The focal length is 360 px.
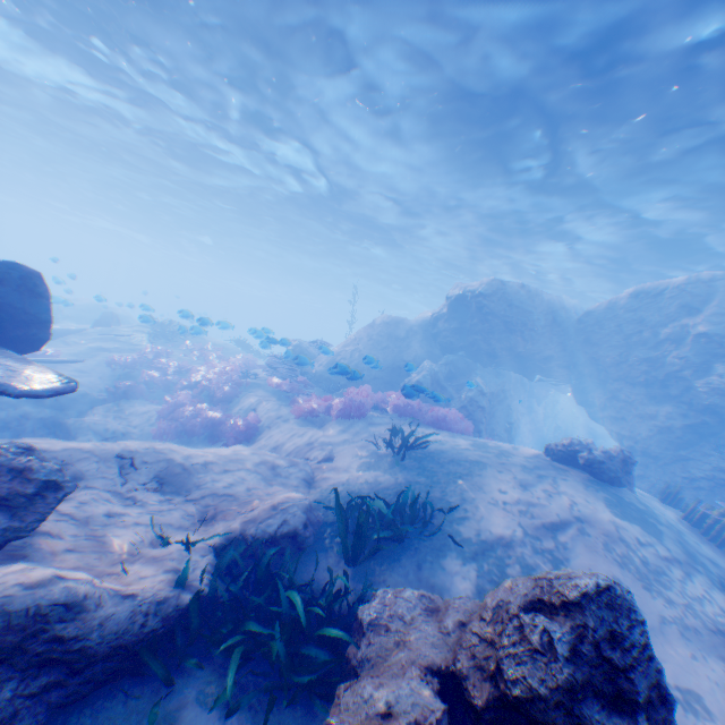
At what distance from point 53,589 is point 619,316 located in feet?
60.2

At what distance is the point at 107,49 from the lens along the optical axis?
1394 centimetres

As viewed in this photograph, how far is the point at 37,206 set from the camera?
150 feet

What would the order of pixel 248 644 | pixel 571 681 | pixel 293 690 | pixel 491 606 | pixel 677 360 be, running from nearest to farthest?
1. pixel 571 681
2. pixel 491 606
3. pixel 293 690
4. pixel 248 644
5. pixel 677 360

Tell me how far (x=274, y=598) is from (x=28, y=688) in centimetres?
216

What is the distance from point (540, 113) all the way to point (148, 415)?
17.4 metres

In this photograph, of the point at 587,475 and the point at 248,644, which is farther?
the point at 587,475

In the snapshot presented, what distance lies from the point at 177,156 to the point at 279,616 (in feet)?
82.9

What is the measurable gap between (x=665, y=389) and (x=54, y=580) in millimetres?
17616

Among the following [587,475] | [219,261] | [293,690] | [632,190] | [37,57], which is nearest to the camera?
[293,690]

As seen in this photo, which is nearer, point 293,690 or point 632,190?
point 293,690

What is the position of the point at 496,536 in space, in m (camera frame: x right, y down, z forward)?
(2.36, 3.06, 6.38)

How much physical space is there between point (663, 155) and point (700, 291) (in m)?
5.05

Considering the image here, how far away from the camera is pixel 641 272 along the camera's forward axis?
2106cm

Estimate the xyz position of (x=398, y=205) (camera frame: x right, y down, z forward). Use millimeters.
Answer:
(2024, -8900, 20562)

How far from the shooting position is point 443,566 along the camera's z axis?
5664mm

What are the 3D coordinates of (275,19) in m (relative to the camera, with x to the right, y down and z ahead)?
(-2.58, -10.21, 10.80)

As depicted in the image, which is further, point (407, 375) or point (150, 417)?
point (407, 375)

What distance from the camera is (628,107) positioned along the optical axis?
1068 centimetres

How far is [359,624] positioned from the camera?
3.89m

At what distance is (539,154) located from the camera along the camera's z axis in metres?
13.6

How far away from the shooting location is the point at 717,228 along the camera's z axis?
15.2 meters

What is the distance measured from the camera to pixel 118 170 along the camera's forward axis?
86.2 feet
